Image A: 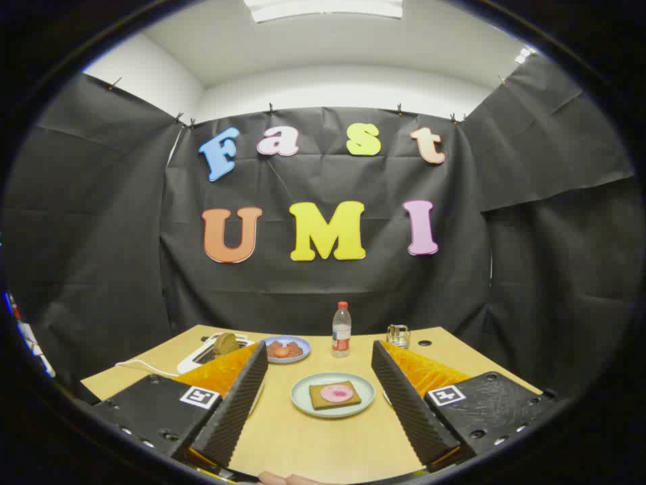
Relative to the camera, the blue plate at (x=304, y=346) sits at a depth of 69.7 cm.
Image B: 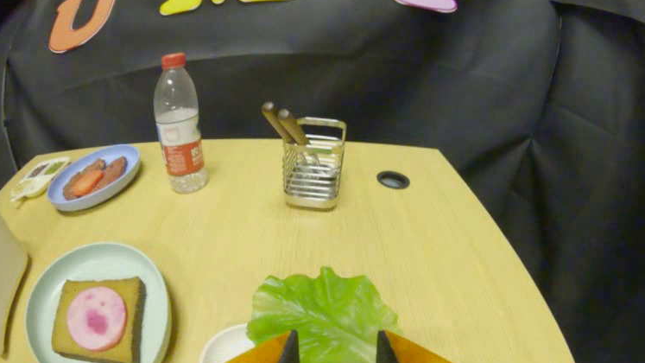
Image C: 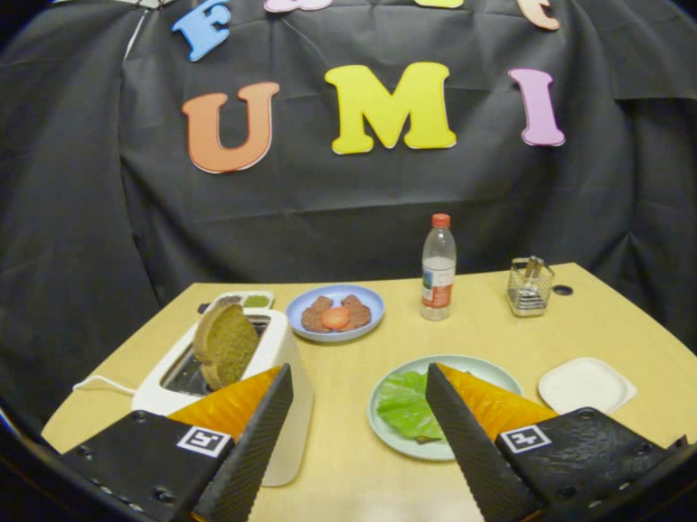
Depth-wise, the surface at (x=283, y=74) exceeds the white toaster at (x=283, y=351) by 37.9 cm.
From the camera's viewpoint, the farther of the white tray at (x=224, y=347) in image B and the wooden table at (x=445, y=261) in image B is the wooden table.
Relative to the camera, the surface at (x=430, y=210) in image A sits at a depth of 100.8 cm.
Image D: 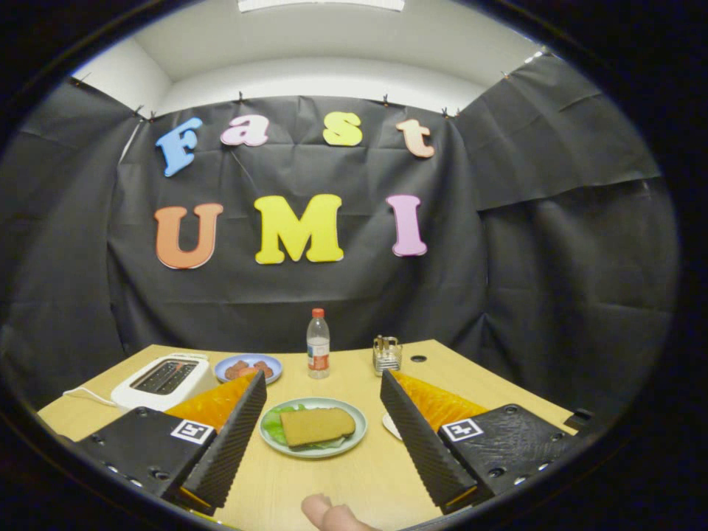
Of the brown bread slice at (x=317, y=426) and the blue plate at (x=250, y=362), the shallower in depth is the brown bread slice.
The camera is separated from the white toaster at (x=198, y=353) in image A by 34.4 cm.
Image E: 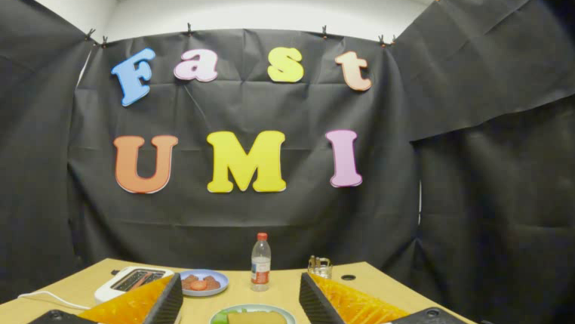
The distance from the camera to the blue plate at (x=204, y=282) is 66.3 cm.
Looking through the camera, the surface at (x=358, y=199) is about 113.7 cm away.
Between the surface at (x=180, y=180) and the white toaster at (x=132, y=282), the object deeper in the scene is the surface at (x=180, y=180).
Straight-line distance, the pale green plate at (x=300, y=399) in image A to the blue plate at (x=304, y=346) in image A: 32.1 cm.
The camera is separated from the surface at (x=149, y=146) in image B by 56.4 cm.
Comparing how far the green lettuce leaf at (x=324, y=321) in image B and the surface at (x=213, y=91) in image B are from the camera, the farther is the surface at (x=213, y=91) in image B.
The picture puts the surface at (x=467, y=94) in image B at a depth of 63.8 cm.
